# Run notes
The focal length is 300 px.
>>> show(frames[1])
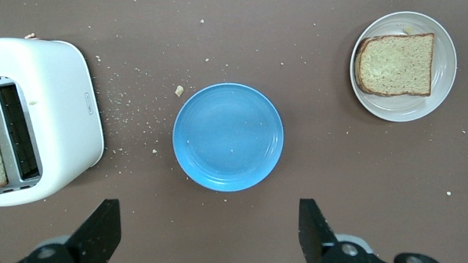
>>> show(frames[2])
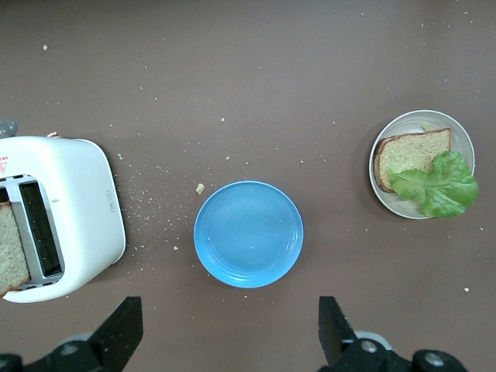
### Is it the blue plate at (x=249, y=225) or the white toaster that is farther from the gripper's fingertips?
the blue plate

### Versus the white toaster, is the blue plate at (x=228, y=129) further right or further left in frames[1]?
right

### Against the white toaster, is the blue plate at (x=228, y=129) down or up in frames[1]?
down

